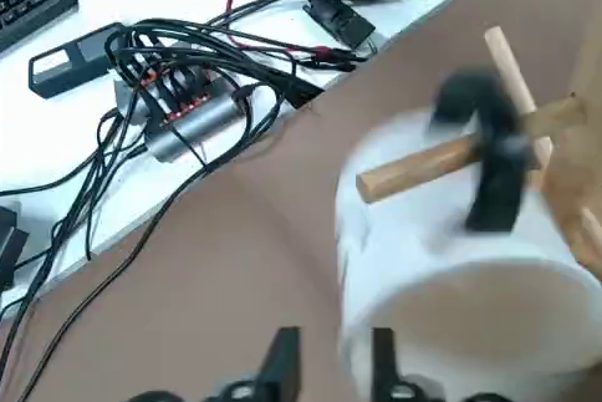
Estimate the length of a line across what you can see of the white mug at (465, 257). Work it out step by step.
Physical span ≈ 8.4 cm
Opposite edges: (338, 257), (572, 257)
Apparent span = 572 - 338 = 234 px
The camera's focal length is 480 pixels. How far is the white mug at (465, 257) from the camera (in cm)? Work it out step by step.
Depth = focal length * physical span / apparent span = 480 * 8.4 / 234 = 17.2 cm
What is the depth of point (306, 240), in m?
0.406
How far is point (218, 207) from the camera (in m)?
0.439
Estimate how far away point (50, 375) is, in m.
0.410
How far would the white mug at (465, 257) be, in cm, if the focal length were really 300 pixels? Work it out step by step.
Depth = focal length * physical span / apparent span = 300 * 8.4 / 234 = 10.8 cm
